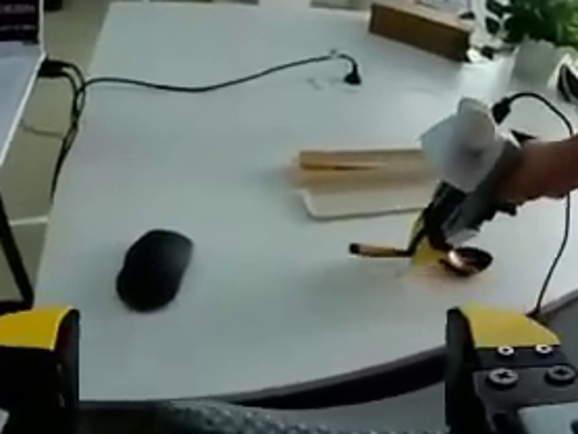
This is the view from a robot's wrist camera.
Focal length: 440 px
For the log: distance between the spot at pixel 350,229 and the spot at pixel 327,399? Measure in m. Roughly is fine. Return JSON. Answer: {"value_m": 0.22}
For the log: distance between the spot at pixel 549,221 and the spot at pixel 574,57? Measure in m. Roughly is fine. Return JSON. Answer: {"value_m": 0.79}
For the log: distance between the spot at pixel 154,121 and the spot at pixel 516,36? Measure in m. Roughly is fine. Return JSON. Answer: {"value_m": 0.98}
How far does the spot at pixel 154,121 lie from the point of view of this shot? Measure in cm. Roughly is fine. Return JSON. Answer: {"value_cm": 67}
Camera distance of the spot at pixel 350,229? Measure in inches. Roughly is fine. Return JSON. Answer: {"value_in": 21}
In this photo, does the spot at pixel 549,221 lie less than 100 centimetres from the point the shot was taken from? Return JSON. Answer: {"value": true}
